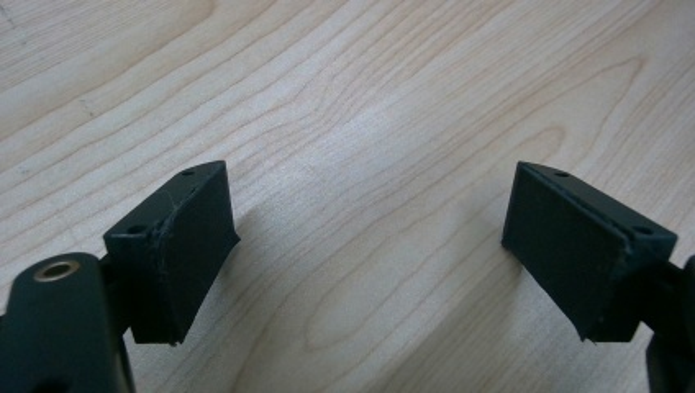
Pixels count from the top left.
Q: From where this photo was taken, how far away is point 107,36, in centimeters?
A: around 13.6 cm
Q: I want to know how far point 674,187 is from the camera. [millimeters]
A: around 116 mm
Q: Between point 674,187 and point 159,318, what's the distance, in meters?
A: around 0.153 m
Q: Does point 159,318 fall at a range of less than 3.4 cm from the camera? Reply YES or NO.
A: NO
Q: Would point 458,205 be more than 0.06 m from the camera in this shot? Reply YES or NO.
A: YES
